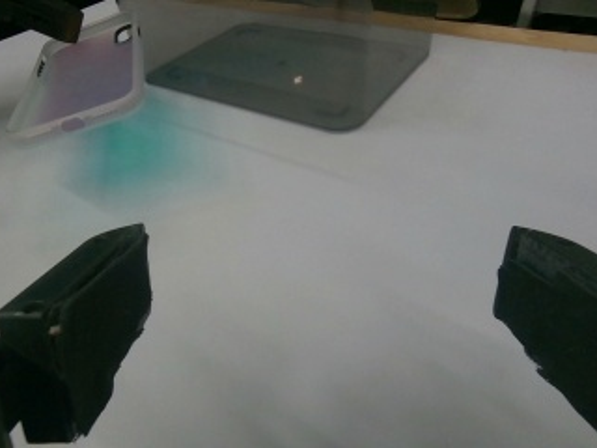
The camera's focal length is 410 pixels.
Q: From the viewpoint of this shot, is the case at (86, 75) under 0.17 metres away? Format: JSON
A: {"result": false}
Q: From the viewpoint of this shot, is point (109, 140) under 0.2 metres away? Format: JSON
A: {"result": false}
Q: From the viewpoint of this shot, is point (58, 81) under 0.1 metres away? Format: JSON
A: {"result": false}
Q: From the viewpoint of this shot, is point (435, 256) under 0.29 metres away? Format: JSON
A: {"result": true}
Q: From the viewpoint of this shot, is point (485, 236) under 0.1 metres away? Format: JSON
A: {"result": false}
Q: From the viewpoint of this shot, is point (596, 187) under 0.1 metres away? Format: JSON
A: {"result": false}
